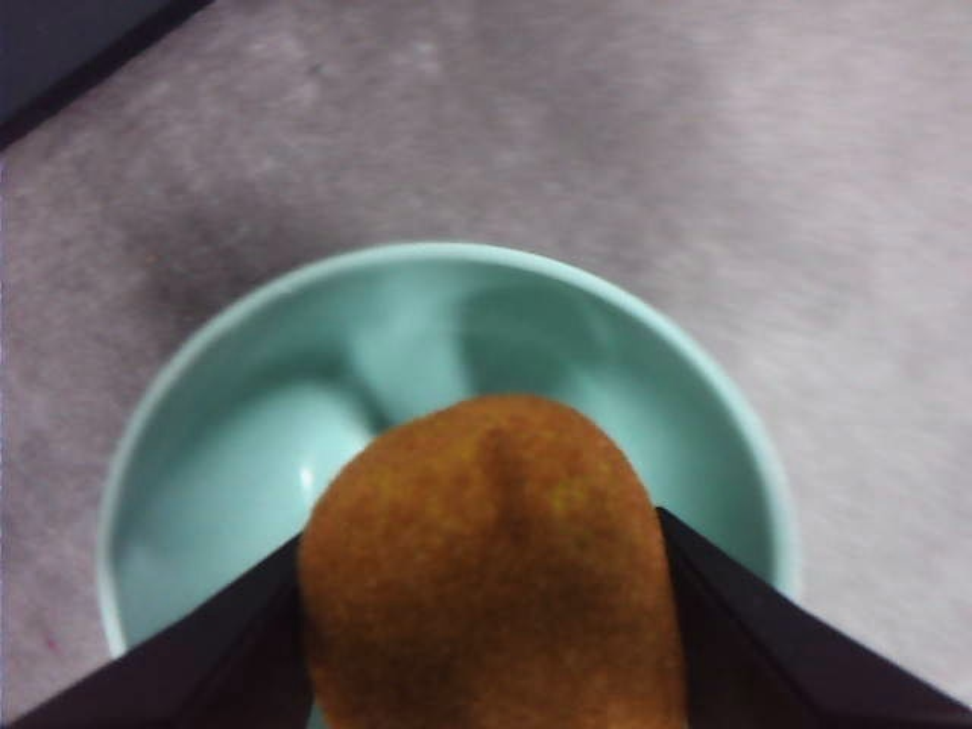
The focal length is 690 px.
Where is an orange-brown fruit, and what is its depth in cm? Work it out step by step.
Location: (488, 588)
Edge pixels: (299, 561), (665, 561)
Size in the image = 665 − 299 = 366 px
Physical size ≈ 5.0 cm
Depth = focal length × physical size / size in the image = 690 × 5.0 / 366 = 9.4 cm
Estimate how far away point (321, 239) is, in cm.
16.8
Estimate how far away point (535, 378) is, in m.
0.16
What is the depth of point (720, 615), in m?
0.09
